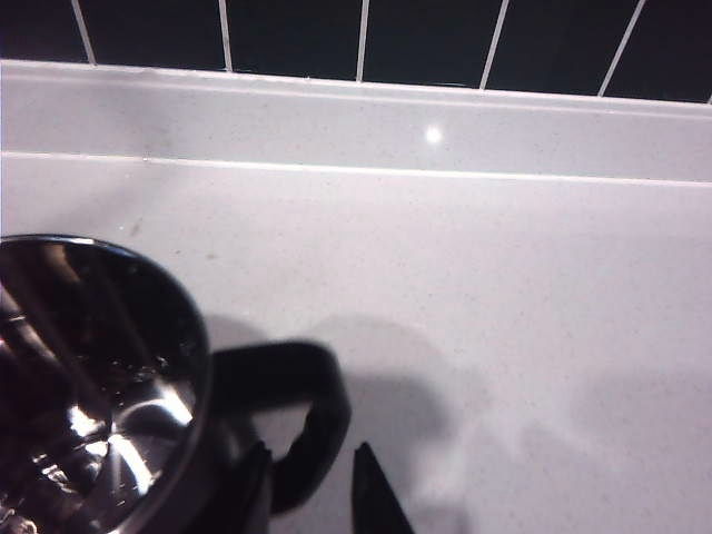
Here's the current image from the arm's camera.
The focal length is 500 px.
viewer distance to the worktop seen at <501, 279>:
0.285 m.
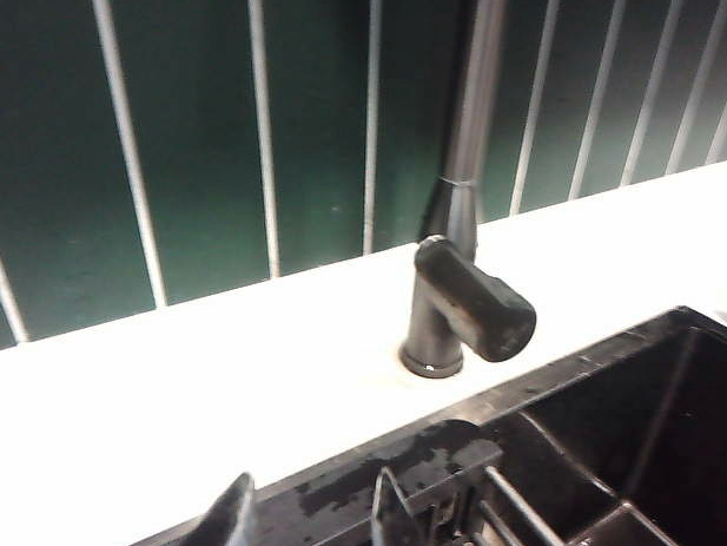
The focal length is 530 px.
viewer distance to the faucet seen at <453, 290>:
0.270 m.
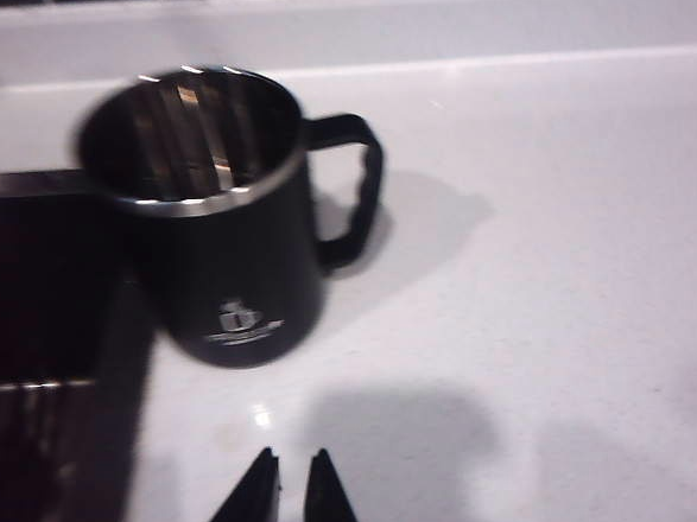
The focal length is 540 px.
viewer distance to the spot at <352, 248>:
0.267 m.
